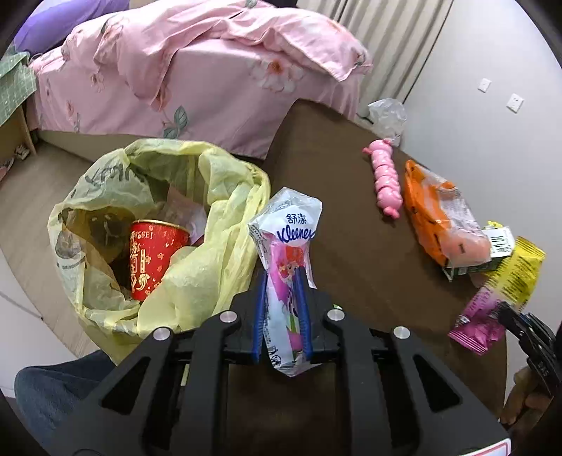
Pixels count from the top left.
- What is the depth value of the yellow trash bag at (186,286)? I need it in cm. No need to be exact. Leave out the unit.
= 13
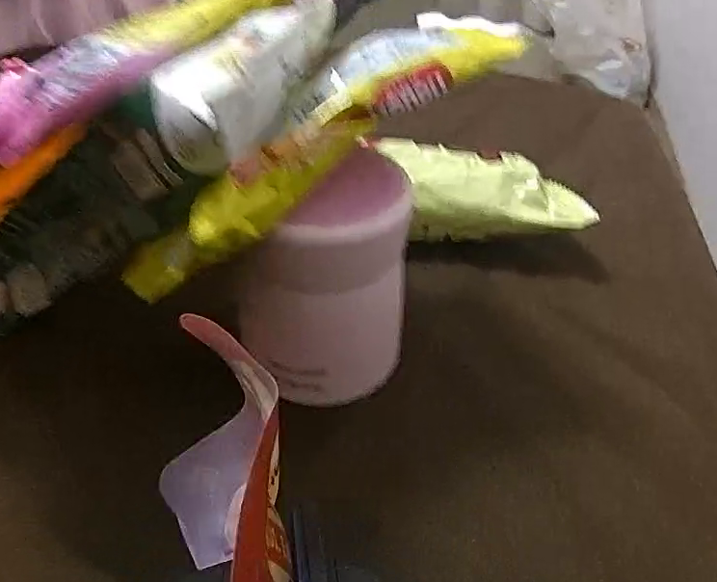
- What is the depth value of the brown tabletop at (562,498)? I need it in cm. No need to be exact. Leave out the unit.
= 16
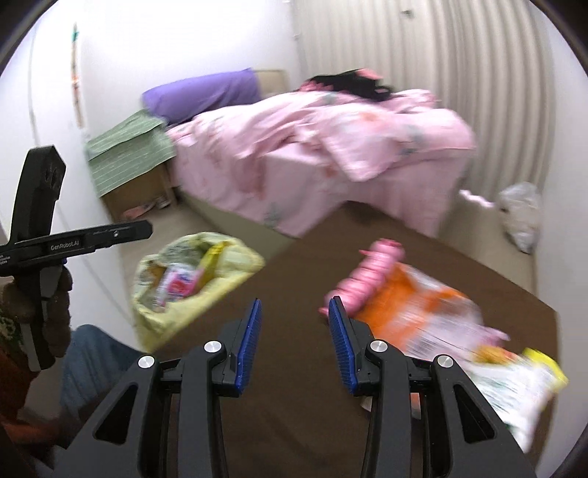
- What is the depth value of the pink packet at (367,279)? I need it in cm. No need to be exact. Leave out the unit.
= 27
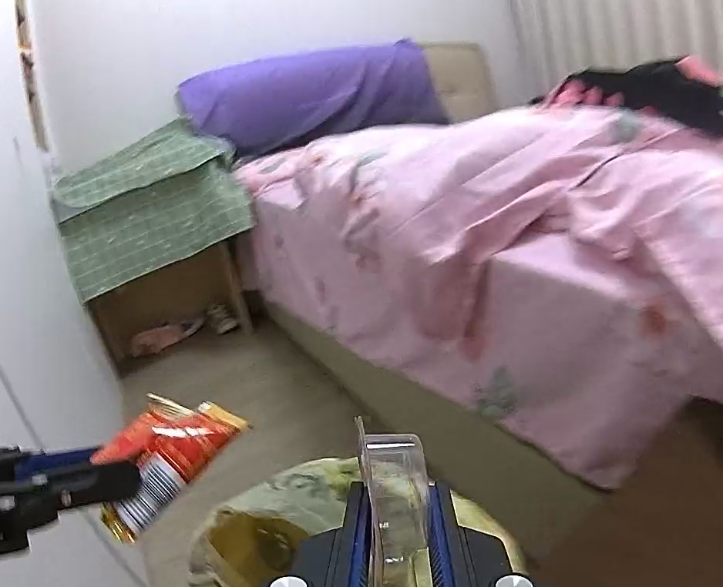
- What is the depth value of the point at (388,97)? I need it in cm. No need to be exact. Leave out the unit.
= 207
